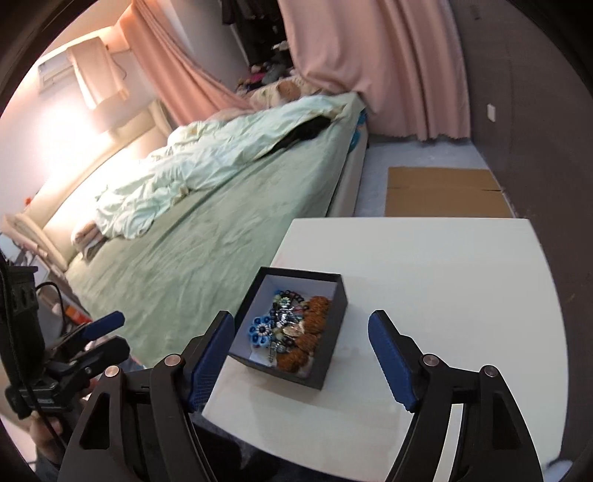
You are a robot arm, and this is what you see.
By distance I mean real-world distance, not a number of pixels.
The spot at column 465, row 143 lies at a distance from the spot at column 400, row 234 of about 5.3 feet.
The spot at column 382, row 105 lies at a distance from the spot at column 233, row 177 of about 4.0 feet.
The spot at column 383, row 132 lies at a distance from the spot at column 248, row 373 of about 5.6 feet.
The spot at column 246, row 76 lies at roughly 6.2 feet from the camera.
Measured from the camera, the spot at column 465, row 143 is 4.0 feet away.
